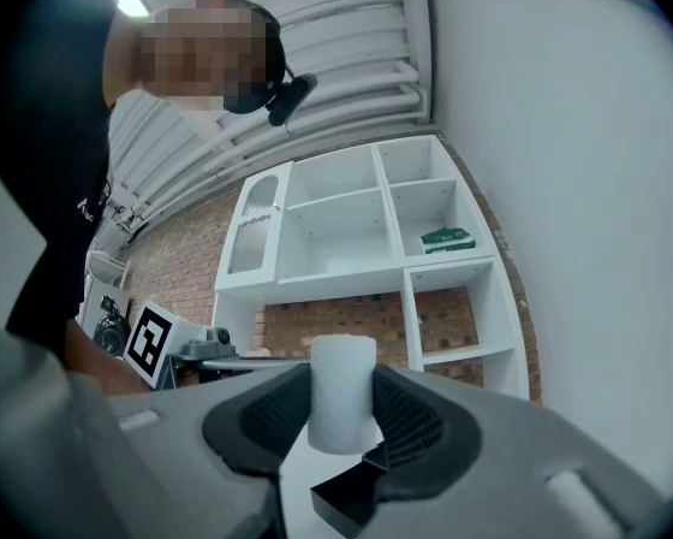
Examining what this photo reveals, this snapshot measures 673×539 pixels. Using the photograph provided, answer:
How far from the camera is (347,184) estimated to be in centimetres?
99.5

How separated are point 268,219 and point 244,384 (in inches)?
29.96

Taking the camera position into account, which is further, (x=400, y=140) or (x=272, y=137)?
(x=272, y=137)

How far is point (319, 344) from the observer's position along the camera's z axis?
0.11 meters

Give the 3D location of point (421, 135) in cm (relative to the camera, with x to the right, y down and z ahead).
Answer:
(71.9, -115.9, 126.7)

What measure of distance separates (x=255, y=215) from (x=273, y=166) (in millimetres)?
1134

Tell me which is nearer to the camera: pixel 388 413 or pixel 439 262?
pixel 388 413

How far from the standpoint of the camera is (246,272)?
65.2 centimetres

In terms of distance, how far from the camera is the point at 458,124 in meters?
0.93

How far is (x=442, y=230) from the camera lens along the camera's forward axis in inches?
21.73

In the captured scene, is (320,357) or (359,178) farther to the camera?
(359,178)

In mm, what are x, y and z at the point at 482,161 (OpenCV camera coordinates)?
(867, -649, 810)

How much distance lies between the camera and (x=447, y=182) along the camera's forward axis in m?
0.60

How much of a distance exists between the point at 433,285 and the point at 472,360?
15.23 inches

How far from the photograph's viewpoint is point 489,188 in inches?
32.27

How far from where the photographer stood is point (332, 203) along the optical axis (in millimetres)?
727

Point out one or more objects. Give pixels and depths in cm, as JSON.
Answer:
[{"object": "white cylinder", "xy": [343, 394], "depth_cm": 9.4}]

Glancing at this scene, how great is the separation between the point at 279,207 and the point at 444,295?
0.82 meters
